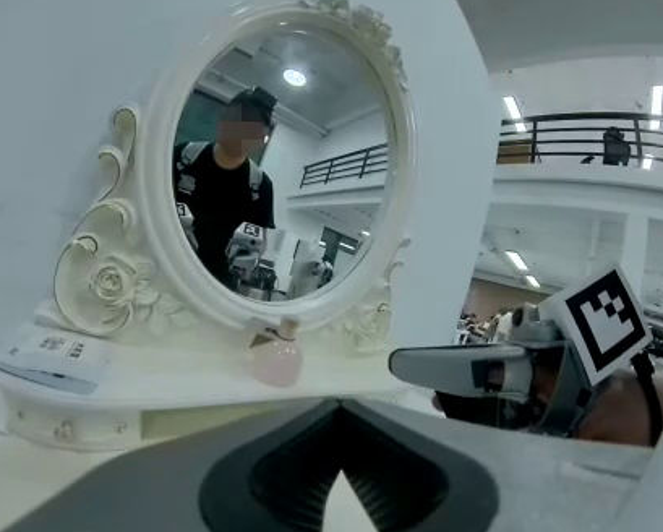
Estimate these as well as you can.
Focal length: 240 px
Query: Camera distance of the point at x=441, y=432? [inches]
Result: Approximately 2.5 in.
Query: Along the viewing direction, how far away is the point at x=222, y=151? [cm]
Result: Approximately 35.6 cm.
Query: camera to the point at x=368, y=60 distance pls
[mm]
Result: Approximately 459 mm.
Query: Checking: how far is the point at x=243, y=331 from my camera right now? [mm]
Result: Approximately 391 mm.
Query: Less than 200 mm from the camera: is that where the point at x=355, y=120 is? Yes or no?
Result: No.
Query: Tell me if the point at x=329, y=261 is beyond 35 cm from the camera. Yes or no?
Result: Yes.
